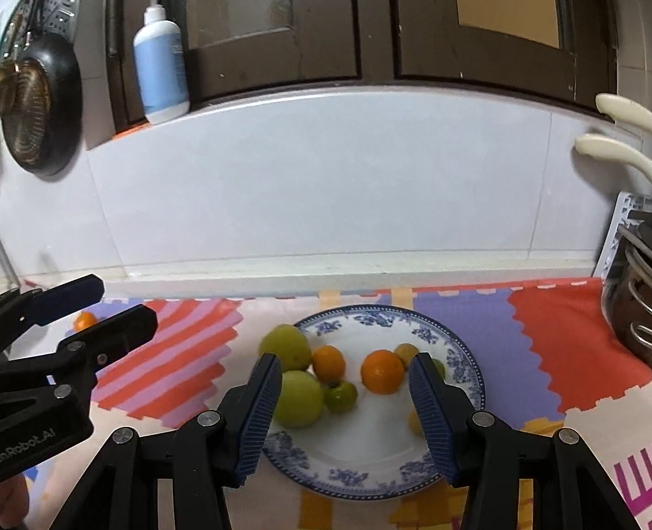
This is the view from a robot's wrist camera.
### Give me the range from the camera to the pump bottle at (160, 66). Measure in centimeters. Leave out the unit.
26.0

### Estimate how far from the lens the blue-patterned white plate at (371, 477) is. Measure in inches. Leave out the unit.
7.3

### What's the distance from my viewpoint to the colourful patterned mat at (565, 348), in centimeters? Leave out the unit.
26.2

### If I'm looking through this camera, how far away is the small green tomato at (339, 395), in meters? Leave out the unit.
0.241

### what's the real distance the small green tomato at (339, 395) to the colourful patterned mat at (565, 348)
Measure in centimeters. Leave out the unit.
26.2

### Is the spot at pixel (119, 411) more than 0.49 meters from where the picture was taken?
no

